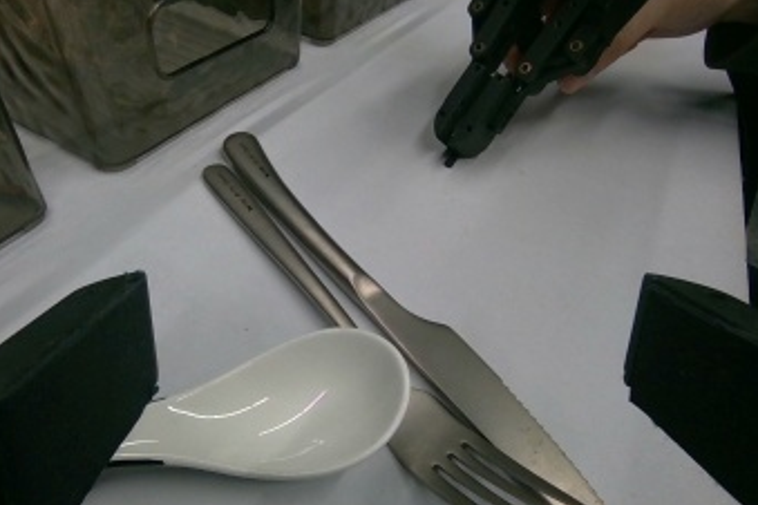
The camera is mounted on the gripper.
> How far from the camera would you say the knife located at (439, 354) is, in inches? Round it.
Somewhere near 7 inches.
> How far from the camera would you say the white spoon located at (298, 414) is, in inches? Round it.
Somewhere near 5 inches.
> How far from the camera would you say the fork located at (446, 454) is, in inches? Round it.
Somewhere near 6 inches.
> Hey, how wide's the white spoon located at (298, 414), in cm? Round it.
Approximately 4 centimeters.
